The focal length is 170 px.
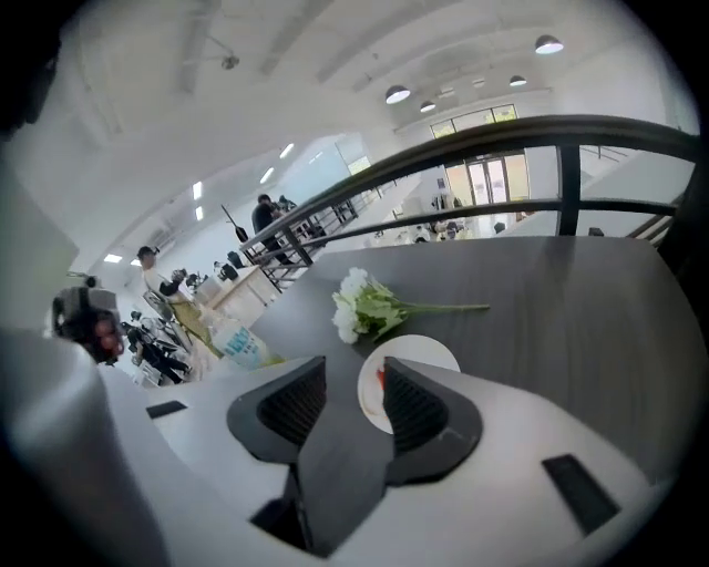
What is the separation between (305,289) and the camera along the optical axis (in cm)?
62.1

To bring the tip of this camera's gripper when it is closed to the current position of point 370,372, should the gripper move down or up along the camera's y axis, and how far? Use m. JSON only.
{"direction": "down", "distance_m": 0.093}

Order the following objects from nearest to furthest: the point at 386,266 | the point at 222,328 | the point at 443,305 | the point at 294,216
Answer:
1. the point at 222,328
2. the point at 443,305
3. the point at 386,266
4. the point at 294,216

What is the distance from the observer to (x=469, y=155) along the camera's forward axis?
32.1 cm

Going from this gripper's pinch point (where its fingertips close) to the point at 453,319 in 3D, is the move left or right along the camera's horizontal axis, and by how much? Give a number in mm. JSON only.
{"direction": "right", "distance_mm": 172}

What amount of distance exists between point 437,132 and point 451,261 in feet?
22.448

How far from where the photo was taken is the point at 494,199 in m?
4.653

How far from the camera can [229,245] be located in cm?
552.9

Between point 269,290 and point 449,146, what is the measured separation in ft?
6.322

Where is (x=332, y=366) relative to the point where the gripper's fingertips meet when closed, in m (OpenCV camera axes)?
(-0.036, 0.117, 0.197)

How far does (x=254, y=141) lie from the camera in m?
2.050

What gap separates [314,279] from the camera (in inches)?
25.48

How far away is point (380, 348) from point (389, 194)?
478.3 centimetres

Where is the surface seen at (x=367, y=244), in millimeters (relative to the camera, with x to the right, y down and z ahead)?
(273, -760, 3656)

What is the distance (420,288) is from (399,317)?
0.099m

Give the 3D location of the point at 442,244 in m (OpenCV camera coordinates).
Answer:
(0.241, -0.095, 0.428)

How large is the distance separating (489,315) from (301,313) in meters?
0.470

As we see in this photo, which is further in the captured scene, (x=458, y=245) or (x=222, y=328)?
(x=458, y=245)

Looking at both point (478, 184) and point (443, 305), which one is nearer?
point (443, 305)

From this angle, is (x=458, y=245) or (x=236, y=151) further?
(x=236, y=151)

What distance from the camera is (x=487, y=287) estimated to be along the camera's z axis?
259mm

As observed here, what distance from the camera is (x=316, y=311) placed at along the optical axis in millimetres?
475

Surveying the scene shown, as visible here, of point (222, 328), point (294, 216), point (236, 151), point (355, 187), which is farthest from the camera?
point (236, 151)

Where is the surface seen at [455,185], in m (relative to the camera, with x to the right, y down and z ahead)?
(3.718, -3.431, 5.192)

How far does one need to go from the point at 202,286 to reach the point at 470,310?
100.30 inches

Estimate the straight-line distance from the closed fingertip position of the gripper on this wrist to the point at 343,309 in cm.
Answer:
20.7

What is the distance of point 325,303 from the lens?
0.483 metres
